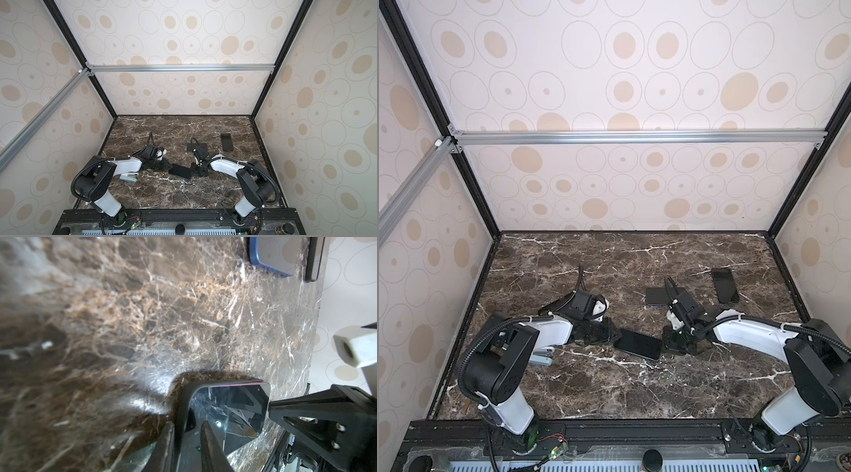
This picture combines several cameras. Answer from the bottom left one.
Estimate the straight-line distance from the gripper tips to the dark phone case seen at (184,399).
Close to 2 centimetres.
